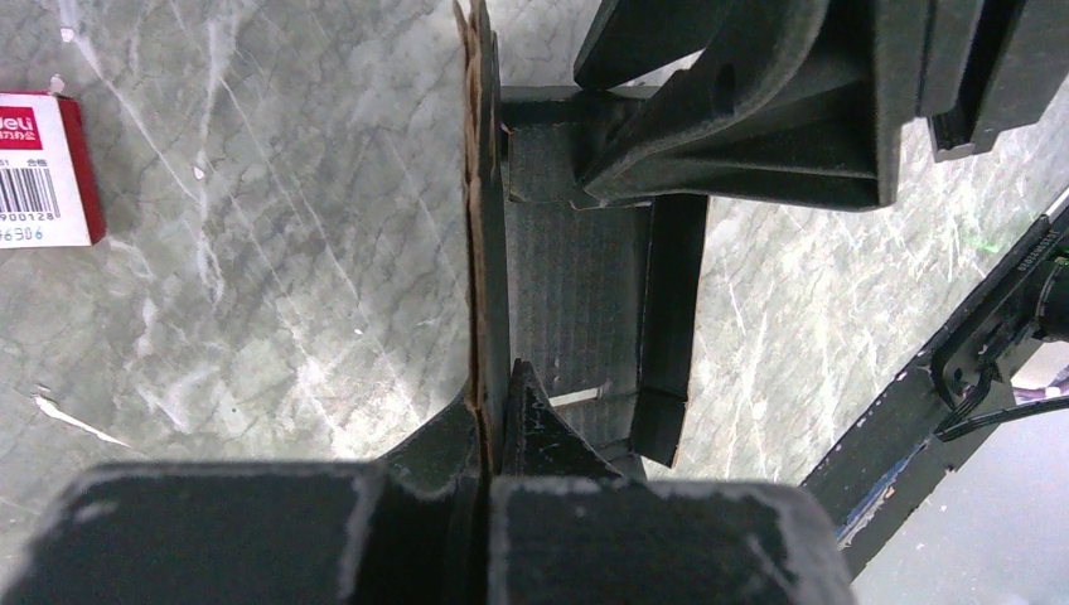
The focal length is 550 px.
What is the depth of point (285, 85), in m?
0.162
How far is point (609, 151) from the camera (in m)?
0.146
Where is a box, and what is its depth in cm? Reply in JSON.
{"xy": [49, 204], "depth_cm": 13.8}
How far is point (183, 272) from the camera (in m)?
0.167
